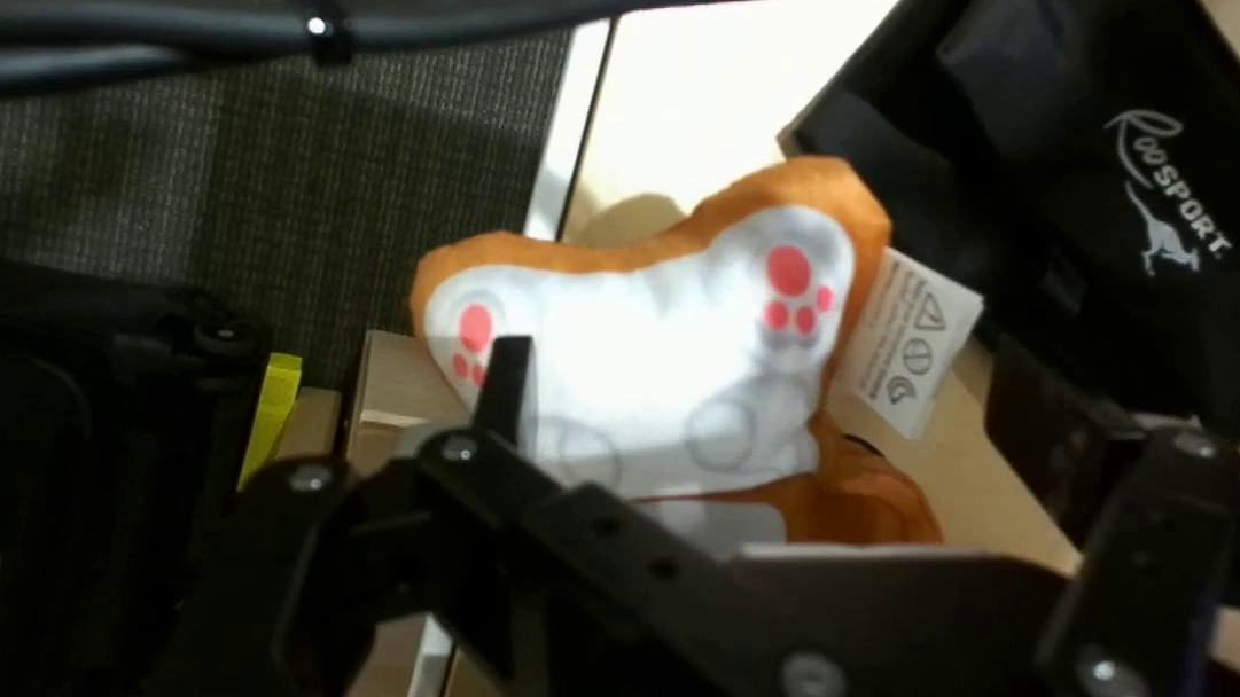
> Which would a vertical shutter slit moving right-to-left across the frame expose first, the printed white tag seen at [909, 337] or the black pouch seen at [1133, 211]?
the black pouch
> In which direction, right or left, would the black pouch travel across the frame if it were brought toward the middle?
left
> Suppose a haze effect is added that grows stronger toward the bottom of the picture; which of the printed white tag seen at [909, 337] or the black pouch looks hazier?
the printed white tag
